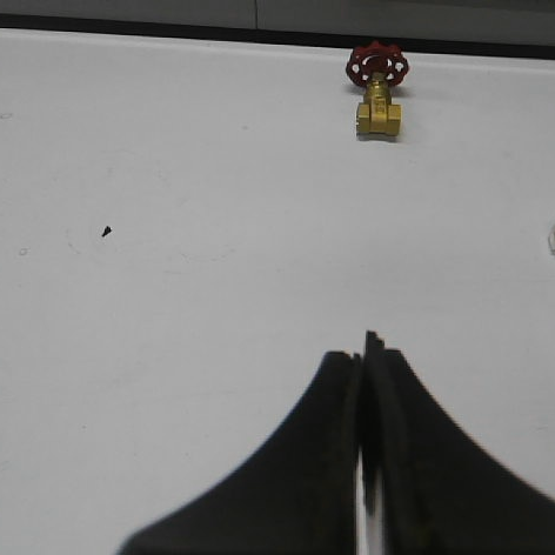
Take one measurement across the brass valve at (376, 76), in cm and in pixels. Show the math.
Actual span ≈ 7.4 cm
Opposite edges: (373, 133), (379, 44)
Span in pixels = √((379 - 373)² + (133 - 44)²) = 89 px
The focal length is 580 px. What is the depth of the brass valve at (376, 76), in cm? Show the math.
Distance from the camera = focal length · actual span / span in pixels = 580 · 7.4 / 89 = 48.2 cm
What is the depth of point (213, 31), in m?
0.54
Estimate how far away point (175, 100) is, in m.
0.48
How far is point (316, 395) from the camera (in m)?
0.10
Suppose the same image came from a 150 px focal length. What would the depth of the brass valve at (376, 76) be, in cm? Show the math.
Distance from the camera = focal length · actual span / span in pixels = 150 · 7.4 / 89 = 12.5 cm
